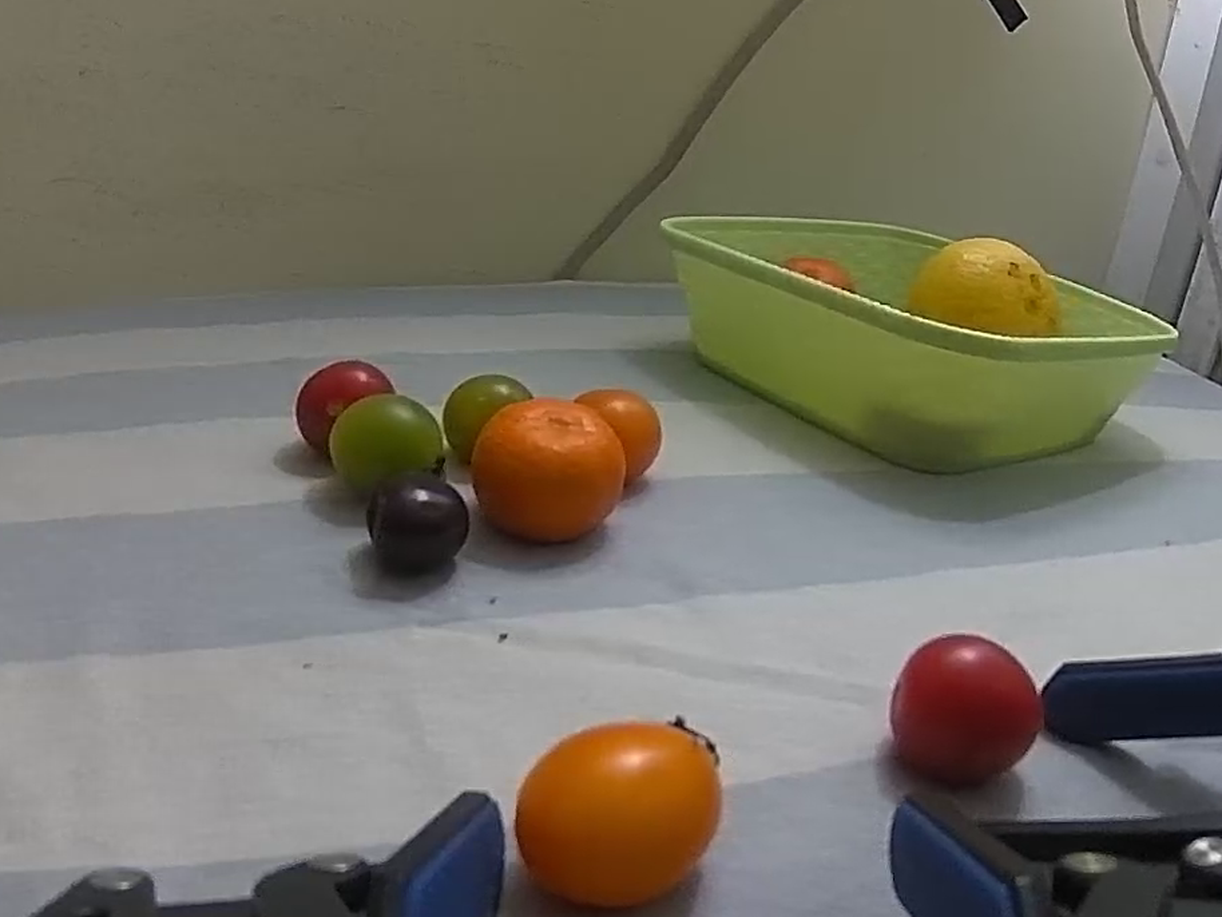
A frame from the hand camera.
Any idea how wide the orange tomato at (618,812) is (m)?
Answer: 0.033
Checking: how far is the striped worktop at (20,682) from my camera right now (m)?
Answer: 0.175
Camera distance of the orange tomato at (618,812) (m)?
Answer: 0.149
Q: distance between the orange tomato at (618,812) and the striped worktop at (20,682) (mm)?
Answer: 136
